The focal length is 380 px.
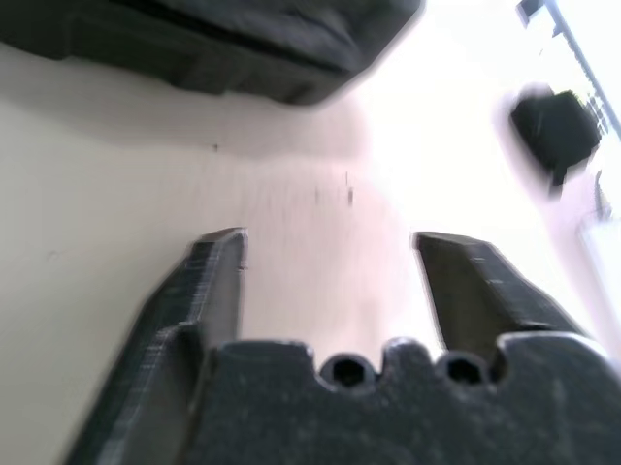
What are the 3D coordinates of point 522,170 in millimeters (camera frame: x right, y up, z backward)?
(179, 49, -319)

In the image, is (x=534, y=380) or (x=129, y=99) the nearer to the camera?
(x=534, y=380)

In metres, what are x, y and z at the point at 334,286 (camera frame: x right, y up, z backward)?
(0.009, -0.020, -0.134)

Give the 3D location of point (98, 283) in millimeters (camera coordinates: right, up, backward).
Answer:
(-47, -12, -86)

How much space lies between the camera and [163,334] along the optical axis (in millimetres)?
62

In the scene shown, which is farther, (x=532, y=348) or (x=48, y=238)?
(x=48, y=238)

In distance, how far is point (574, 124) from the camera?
12.50 inches

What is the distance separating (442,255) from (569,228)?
0.318 metres

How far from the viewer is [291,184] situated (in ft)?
0.457

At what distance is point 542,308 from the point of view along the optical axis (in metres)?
0.066

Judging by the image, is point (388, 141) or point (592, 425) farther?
point (388, 141)

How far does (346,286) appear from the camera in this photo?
138mm

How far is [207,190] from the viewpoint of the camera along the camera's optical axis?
11.4 centimetres

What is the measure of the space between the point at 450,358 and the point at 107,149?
0.303ft

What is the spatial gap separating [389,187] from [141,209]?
116 mm

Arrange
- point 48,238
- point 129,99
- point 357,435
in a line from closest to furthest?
point 357,435 → point 48,238 → point 129,99

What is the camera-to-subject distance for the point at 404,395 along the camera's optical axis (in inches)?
2.10

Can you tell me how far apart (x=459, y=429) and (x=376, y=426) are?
0.010 metres

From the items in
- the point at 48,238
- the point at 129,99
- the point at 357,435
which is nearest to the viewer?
the point at 357,435

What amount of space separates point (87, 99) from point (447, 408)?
0.345 feet

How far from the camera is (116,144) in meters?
0.100

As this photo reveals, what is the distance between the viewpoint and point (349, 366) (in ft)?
0.199

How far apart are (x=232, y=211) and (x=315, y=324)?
44mm
